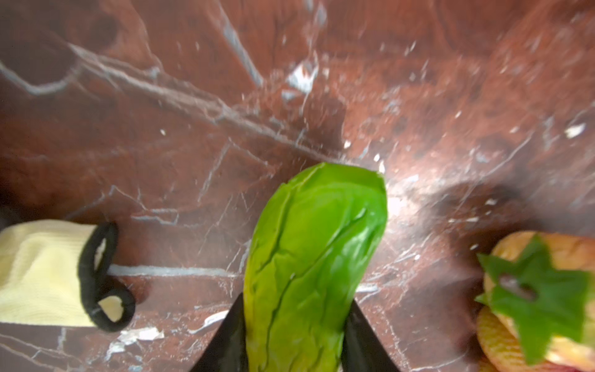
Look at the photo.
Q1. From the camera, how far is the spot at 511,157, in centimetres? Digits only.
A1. 9.8

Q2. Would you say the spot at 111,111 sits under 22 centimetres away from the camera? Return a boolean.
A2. True

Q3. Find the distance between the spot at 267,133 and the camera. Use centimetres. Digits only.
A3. 9.4

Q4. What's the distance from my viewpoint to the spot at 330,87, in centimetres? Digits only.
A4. 8.8

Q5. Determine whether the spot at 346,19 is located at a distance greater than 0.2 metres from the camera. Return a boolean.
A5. False

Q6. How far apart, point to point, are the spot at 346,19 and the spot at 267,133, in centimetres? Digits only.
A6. 5.1

